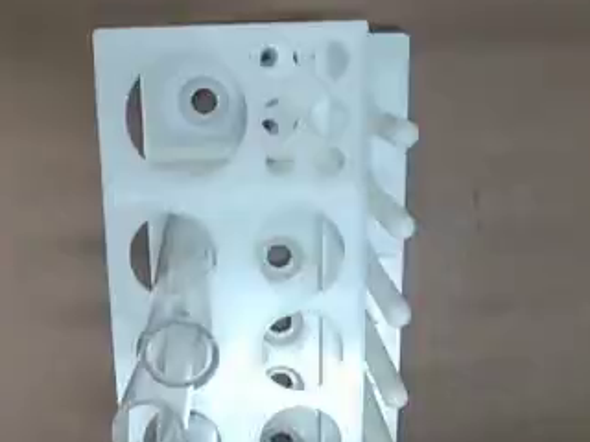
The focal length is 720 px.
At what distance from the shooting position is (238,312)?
0.694 feet

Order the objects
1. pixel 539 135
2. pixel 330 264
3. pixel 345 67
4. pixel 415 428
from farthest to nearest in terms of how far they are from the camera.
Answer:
pixel 415 428, pixel 539 135, pixel 345 67, pixel 330 264

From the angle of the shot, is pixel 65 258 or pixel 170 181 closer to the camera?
pixel 170 181

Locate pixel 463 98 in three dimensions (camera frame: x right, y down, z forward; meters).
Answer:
(0.063, -0.046, 0.278)

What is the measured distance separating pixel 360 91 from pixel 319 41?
24mm

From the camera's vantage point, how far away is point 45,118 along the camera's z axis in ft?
0.872

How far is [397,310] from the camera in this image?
0.242 m

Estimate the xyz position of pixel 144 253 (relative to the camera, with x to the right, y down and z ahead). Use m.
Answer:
(-0.059, 0.013, 0.277)

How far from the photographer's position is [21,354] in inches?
11.24

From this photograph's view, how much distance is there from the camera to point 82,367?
11.37 inches

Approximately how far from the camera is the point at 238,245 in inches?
8.38

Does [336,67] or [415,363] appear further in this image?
[415,363]

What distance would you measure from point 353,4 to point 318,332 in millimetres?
125

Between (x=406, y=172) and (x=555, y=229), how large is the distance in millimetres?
65

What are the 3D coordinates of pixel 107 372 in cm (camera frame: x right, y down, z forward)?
(-7.8, 6.4, 29.1)

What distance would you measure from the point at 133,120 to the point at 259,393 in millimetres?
119

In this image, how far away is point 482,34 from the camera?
27.4 cm

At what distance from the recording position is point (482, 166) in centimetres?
28.5

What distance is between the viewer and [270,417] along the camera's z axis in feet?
0.698

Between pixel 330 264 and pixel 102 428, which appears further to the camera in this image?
pixel 102 428

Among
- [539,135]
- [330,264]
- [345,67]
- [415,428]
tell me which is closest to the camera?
[330,264]

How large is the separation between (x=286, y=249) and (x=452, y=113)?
0.100 meters

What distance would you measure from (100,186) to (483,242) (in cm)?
15.3
